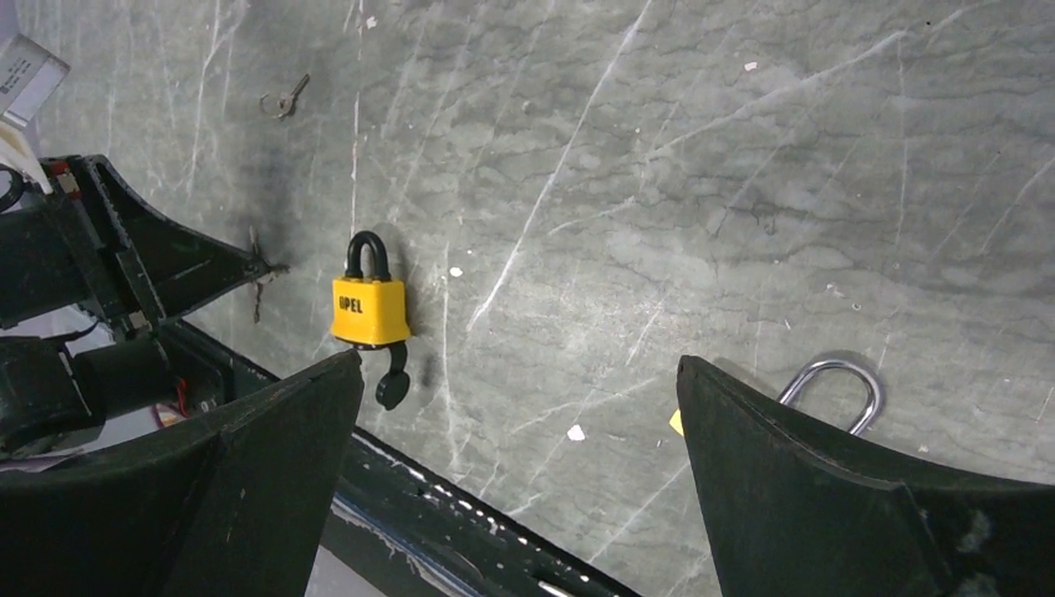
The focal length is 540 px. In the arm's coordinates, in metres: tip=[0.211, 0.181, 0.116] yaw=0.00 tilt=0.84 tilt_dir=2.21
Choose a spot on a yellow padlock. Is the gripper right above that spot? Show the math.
Yellow padlock: at (370, 311)
Going straight down, the gripper lands at: (660, 293)
Gap right in the picture: about -0.155 m
Gap up in the picture: about -0.024 m
Picture right, in the arm's axes = (cos(yaw), sin(yaw)) = (cos(0.00), sin(0.00)) = (1.000, 0.000)
Picture up, in the arm's axes = (-sin(yaw), cos(yaw)) = (0.000, 1.000)
Move = gap right * picture right + gap up * picture up = -0.155 * (1.000, 0.000) + (-0.024) * (0.000, 1.000) = (-0.155, -0.024) m
Goal = tip + move = (0.211, 0.181) + (-0.155, -0.024) = (0.056, 0.157) m
Length of the move = sqrt((-0.155)^2 + (-0.024)^2) = 0.157 m
Lined up (within 0.02 m)? 0.157 >= 0.02, so no
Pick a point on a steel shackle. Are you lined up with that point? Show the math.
Steel shackle: at (834, 387)
Going straight down, the gripper lands at: (660, 293)
Gap right in the picture: about 0.070 m
Gap up in the picture: about -0.028 m
Picture right, in the arm's axes = (cos(yaw), sin(yaw)) = (cos(0.00), sin(0.00)) = (1.000, 0.000)
Picture up, in the arm's axes = (-sin(yaw), cos(yaw)) = (0.000, 1.000)
Move = gap right * picture right + gap up * picture up = 0.070 * (1.000, 0.000) + (-0.028) * (0.000, 1.000) = (0.070, -0.028) m
Goal = tip + move = (0.211, 0.181) + (0.070, -0.028) = (0.281, 0.153) m
Length of the move = sqrt(0.070^2 + (-0.028)^2) = 0.075 m
Lined up (within 0.02 m)? 0.075 >= 0.02, so no
